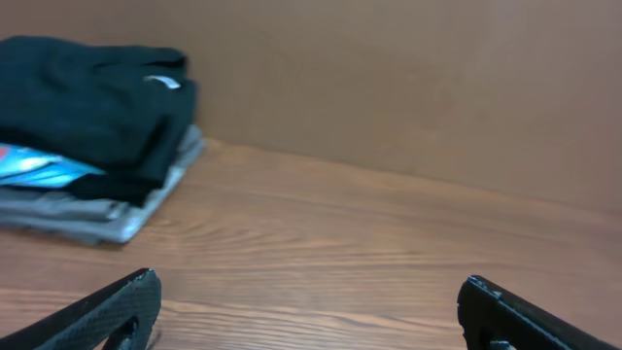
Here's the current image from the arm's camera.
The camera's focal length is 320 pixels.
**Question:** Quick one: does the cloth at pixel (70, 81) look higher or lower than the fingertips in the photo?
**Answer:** higher

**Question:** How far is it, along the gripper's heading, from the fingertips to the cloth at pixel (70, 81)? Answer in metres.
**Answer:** 0.296 metres

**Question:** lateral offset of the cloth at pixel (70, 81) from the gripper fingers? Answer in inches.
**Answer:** 10.9 inches to the left

